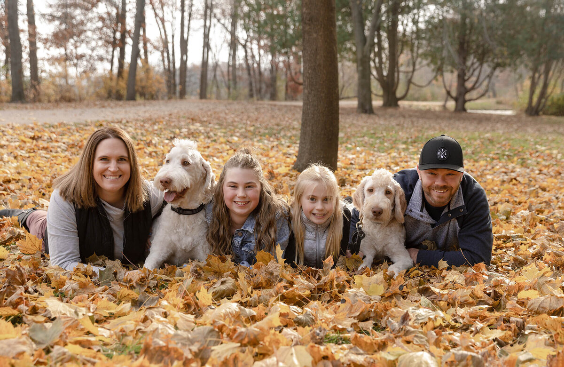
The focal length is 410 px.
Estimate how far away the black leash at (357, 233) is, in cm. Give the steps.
Endpoints: (362, 216), (351, 251)
Real span: about 35.9 cm
Span in pixels = sqrt((362 - 351)^2 + (251 - 216)^2) = 37 px
Distance from the camera = focal length * real span / span in pixels = 410 * 35.9 / 37 = 397.8 cm
